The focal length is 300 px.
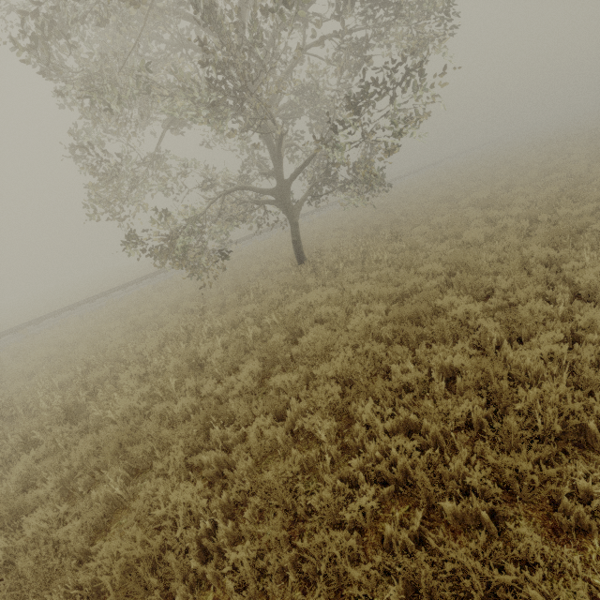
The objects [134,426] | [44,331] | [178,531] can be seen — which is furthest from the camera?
[44,331]

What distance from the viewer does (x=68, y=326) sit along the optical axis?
16781 millimetres

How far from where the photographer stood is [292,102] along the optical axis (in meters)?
13.2

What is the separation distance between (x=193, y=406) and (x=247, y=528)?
2961 millimetres

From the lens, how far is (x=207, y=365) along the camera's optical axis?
7.40 meters

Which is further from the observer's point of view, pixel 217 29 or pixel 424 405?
pixel 217 29

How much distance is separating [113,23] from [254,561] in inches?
671

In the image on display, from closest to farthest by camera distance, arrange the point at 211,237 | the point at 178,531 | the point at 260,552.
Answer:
the point at 260,552 → the point at 178,531 → the point at 211,237

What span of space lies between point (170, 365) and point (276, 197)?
797cm

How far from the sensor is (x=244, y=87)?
321 inches

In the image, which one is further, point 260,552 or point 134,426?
point 134,426

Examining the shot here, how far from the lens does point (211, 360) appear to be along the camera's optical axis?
7.57m

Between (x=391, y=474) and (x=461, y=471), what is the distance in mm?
764

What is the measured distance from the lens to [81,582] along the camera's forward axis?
334 cm

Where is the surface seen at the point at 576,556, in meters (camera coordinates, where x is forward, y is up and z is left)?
(2.51, -2.14, -2.31)

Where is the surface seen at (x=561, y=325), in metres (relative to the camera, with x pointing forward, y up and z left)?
(4.82, -0.41, -4.20)

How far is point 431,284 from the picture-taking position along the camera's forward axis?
8.00 m

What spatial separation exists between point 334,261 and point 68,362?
35.0 ft

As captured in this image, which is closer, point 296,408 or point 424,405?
point 424,405

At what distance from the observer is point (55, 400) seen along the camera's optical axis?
7.45 meters

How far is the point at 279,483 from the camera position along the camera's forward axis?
11.8 ft

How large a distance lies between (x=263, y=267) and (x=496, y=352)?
1226 cm
